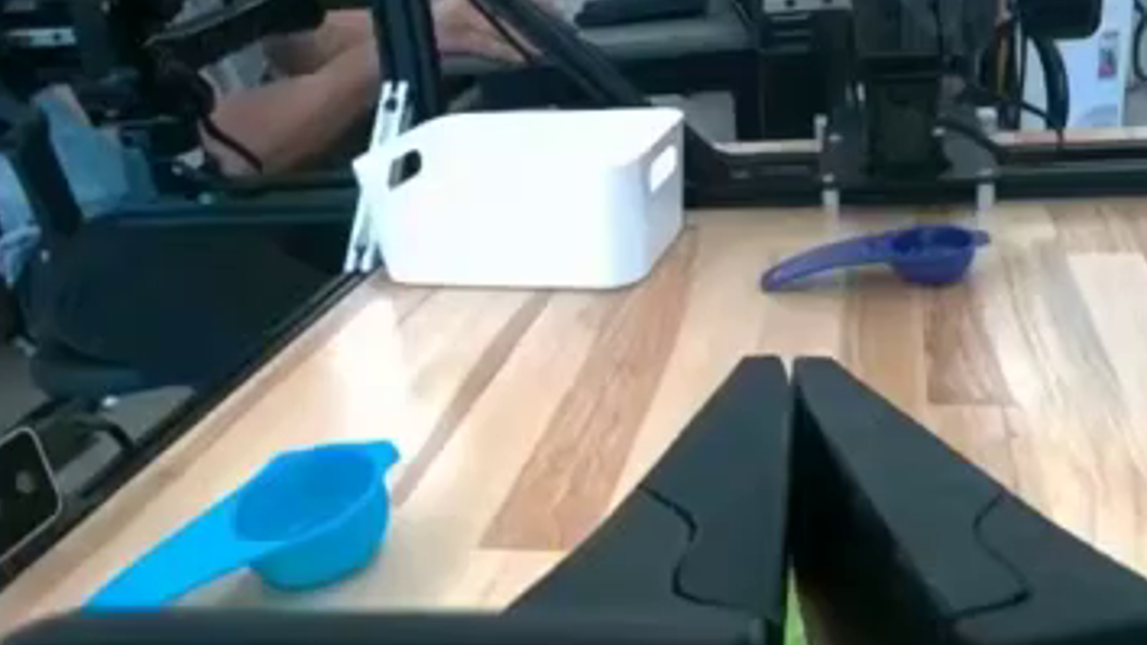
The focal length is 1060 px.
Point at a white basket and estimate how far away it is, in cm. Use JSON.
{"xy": [536, 202], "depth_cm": 63.6}
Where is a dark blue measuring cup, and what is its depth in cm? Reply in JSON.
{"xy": [925, 251], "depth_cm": 62.6}
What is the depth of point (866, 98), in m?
0.759
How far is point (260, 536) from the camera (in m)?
0.409
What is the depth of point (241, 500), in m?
0.412
